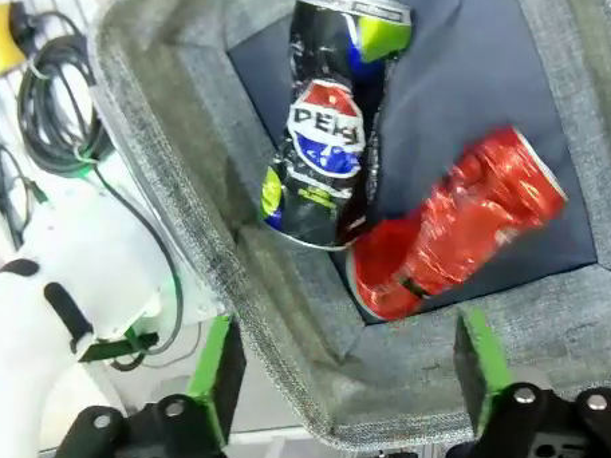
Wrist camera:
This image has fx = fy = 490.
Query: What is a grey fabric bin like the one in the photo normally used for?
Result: Storing or holding items
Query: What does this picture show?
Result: A gripper with green-edged fingers is held above a grey fabric bin containing two crushed drink cans, one mostly black and one red, with coiled cable off to the left.
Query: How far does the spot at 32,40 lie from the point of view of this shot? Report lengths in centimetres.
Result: 44.7 cm
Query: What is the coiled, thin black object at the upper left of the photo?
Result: A cable
